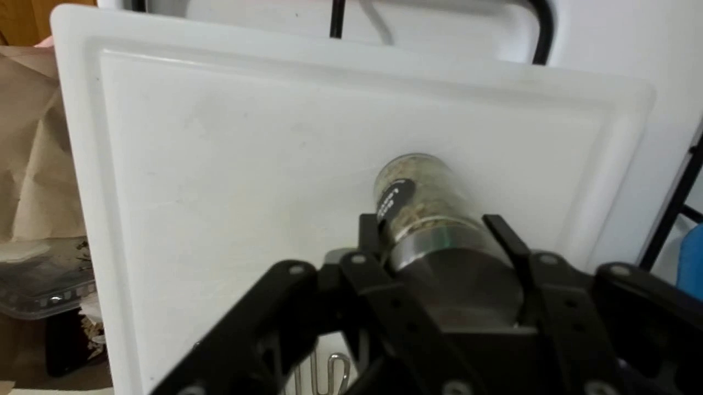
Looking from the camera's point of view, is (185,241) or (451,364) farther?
(185,241)

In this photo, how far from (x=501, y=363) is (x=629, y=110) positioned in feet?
0.555

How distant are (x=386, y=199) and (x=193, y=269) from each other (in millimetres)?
137

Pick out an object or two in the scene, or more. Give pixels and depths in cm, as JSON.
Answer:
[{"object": "stove burners", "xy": [247, 164], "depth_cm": 21.3}]

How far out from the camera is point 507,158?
0.682 ft

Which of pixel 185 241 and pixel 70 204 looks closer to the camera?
pixel 185 241

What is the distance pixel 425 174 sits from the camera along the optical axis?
179mm

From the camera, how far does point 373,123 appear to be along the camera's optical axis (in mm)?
202

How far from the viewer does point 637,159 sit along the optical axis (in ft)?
0.816

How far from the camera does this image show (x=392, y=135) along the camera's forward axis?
0.204 metres

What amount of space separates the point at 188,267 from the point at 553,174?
0.213 meters

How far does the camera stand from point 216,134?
207 mm

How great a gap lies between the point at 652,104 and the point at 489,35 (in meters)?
0.087

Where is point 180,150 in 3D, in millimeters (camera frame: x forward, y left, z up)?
(212, 91, 26)

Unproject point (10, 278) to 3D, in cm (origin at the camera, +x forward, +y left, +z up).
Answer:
(49.9, 42.4, -9.9)

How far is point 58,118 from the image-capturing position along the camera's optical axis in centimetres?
45.5

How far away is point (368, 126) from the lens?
20.3cm

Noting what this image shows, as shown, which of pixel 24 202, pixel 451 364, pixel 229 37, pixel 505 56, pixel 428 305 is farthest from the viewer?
pixel 24 202
